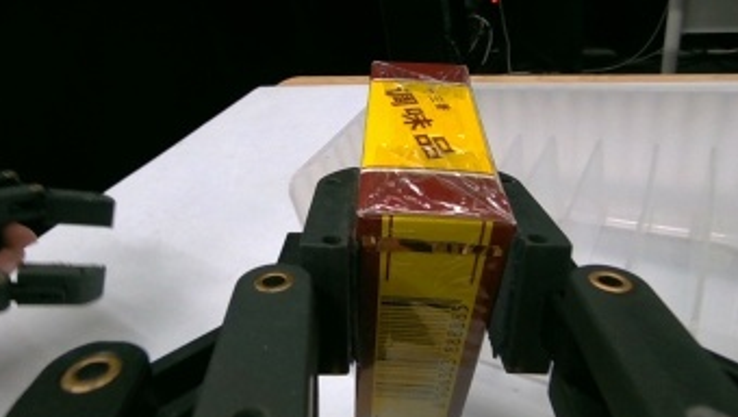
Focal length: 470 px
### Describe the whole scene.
A black gripper holds a red and yellow package with Chinese characters and a barcode above a white tabletop. A translucent plastic tray sits behind it, and part of another black gripper is visible at the left with a bit of a person's hand. The background is mostly dark, with a few cables.

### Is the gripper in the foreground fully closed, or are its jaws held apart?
Its jaws are held apart, partly open around an item.

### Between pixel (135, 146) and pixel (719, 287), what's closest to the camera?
Pixel (719, 287).

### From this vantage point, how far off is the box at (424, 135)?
0.094 m.

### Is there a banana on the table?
No, there is no banana on the table.

